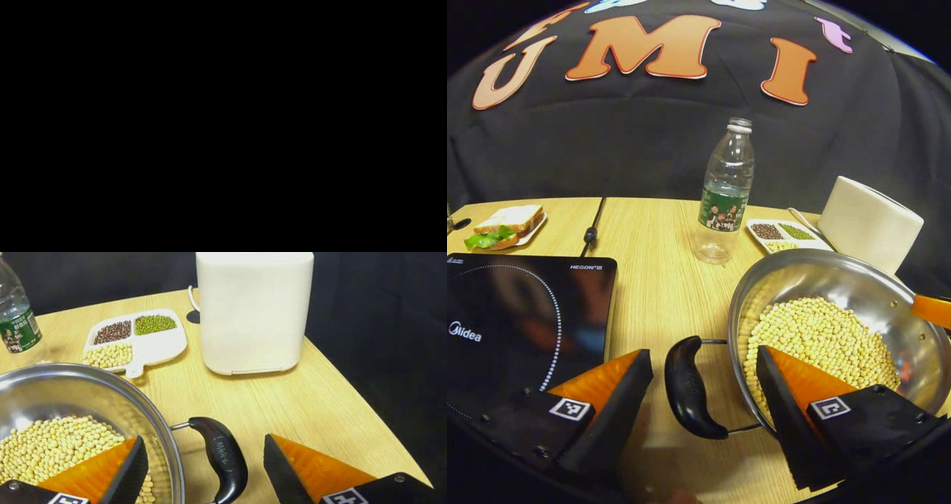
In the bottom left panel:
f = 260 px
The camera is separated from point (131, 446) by 13 cm.
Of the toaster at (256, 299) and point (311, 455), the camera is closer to point (311, 455).
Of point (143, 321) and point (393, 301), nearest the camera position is point (143, 321).
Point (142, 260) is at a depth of 51 cm.
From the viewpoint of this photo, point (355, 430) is 23 cm away.
